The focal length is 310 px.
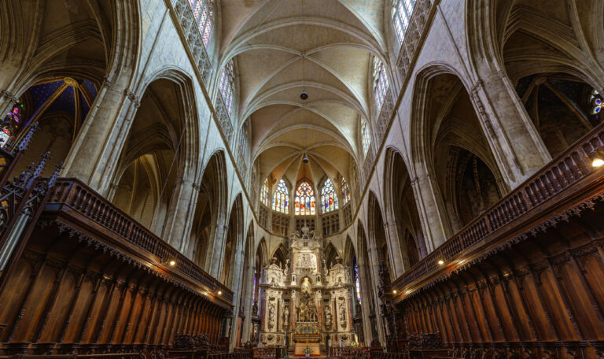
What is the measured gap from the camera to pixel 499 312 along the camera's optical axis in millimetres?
7207

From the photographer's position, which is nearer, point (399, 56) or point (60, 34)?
point (60, 34)

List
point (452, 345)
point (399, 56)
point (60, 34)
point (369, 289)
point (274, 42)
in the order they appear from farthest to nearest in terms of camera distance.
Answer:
point (369, 289) → point (274, 42) → point (399, 56) → point (60, 34) → point (452, 345)

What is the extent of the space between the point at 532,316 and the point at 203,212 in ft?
67.7

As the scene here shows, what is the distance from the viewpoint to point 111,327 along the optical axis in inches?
281

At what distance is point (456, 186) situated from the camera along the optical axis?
17531mm

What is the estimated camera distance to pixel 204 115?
13.9 m

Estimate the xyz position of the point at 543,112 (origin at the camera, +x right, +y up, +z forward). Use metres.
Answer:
(10.91, 3.03, 13.81)

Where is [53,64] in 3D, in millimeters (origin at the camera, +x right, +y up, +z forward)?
(-9208, 4262, 11328)

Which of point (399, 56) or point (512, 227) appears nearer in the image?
point (512, 227)

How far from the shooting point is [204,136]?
13.7m

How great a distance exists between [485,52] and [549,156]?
3.58 meters

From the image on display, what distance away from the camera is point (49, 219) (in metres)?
4.99

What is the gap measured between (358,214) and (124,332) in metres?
19.0

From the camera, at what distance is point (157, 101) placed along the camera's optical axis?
13383 mm

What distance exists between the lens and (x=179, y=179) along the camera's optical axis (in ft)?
41.3

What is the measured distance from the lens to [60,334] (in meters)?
5.84

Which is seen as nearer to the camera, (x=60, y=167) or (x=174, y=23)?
(x=60, y=167)

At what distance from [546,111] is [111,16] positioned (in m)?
17.4

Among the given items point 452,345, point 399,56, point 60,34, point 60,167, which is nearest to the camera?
point 60,167

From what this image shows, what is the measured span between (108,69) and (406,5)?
1285cm

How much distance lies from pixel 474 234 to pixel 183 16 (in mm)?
12709

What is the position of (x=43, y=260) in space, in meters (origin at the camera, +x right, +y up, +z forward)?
(-4.64, -1.45, 5.50)
